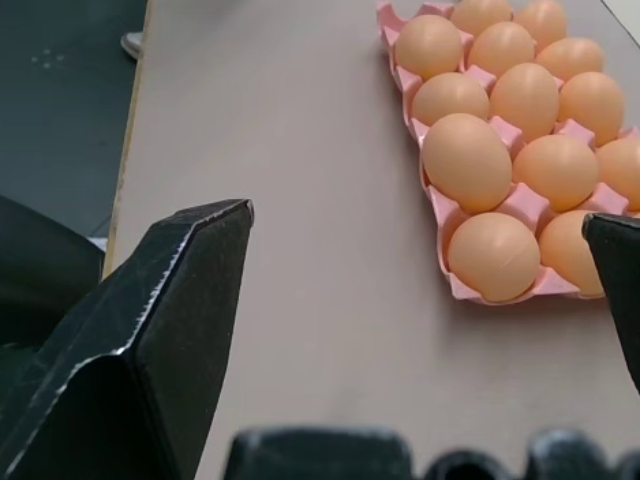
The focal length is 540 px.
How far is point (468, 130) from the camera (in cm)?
25.4
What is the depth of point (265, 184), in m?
0.277
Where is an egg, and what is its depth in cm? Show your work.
Position in the image: (493, 254)
Endpoints: (460, 226), (531, 283)
Apparent size = sqrt((531 - 460)^2 + (283 - 226)^2) = 91 px
True size: about 3.8 cm
Depth = focal length * true size / apparent size = 540 * 3.8 / 91 = 22.5 cm
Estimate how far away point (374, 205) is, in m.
0.282
